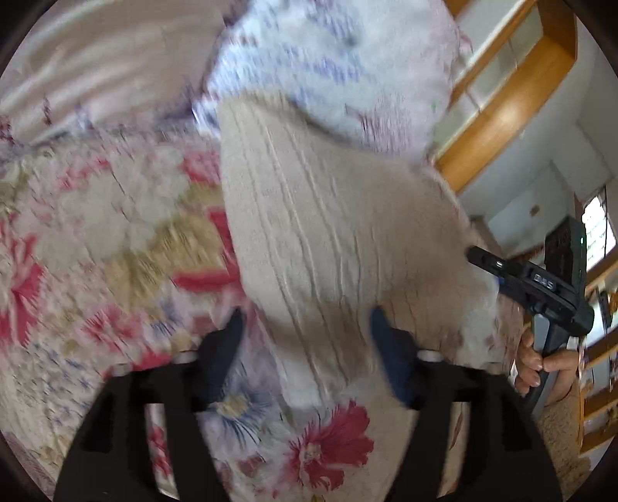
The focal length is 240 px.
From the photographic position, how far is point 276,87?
19.5 cm

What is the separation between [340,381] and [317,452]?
49 mm

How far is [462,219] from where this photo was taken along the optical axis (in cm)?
41.5

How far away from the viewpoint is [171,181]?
158 millimetres

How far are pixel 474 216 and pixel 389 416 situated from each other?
3.210 m

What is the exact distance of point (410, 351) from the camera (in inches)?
3.10

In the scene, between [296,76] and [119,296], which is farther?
[296,76]

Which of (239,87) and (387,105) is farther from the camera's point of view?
(387,105)

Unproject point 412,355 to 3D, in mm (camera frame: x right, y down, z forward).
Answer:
(39, 38, 77)

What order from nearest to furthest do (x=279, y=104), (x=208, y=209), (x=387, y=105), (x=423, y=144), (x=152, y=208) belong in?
(x=152, y=208)
(x=208, y=209)
(x=279, y=104)
(x=387, y=105)
(x=423, y=144)

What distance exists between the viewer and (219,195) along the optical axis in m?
0.171

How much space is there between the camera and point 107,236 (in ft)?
0.367

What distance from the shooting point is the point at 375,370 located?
0.147 meters

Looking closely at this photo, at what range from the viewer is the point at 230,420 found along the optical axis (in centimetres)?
9.5

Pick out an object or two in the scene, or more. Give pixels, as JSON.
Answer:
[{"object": "floral bedspread", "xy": [96, 231]}, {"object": "cream ribbed knit garment", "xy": [328, 231]}]

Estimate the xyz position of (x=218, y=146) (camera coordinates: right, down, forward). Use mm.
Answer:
(-84, -101, 200)

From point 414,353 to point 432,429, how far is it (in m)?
0.037

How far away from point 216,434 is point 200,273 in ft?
0.305
